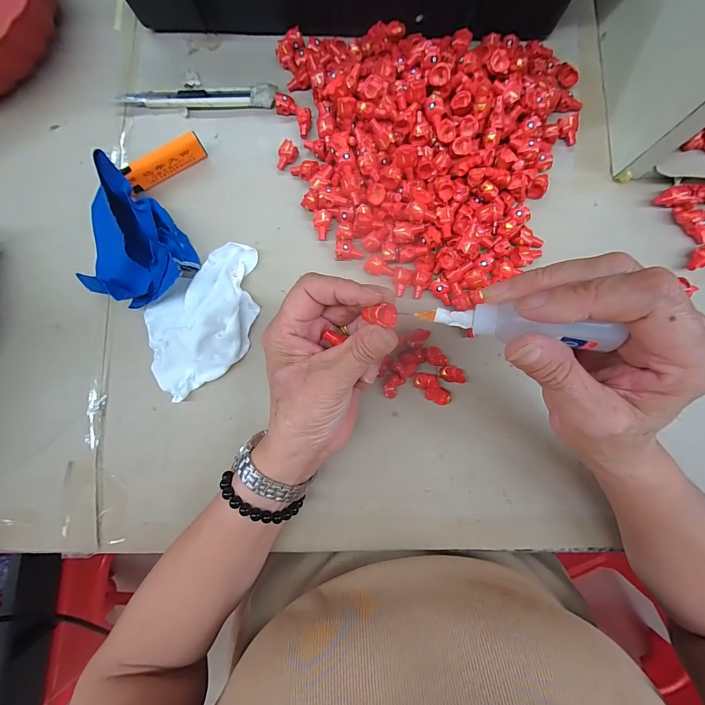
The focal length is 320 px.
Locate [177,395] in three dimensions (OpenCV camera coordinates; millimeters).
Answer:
(-147, 36, 272)

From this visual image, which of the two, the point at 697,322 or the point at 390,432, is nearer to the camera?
the point at 697,322

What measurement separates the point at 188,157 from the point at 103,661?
407mm

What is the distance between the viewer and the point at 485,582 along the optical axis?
23.2 centimetres

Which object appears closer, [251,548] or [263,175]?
[251,548]

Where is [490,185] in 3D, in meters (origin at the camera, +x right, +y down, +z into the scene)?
(0.117, -0.143, 0.274)

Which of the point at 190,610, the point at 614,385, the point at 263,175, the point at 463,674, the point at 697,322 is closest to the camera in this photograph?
the point at 697,322

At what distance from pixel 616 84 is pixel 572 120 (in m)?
0.057

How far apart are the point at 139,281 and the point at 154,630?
26.3 cm

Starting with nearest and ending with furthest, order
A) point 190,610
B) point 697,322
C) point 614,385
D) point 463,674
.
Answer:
point 697,322 → point 614,385 → point 463,674 → point 190,610

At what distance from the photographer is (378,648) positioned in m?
0.201

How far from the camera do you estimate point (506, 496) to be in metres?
0.270

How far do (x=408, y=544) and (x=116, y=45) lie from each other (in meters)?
0.572

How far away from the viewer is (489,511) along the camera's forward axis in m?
0.270

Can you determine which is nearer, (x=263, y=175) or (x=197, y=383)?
(x=197, y=383)

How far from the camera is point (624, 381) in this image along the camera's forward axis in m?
0.144

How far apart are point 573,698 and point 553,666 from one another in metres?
0.013

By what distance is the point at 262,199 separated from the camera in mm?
307

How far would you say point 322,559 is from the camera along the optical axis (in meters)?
0.314

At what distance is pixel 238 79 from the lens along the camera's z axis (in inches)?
12.68

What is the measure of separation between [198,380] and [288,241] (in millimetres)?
148

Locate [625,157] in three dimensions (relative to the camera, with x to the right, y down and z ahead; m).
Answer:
(0.245, -0.175, 0.287)

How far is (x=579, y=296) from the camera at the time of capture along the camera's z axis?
12.9 cm
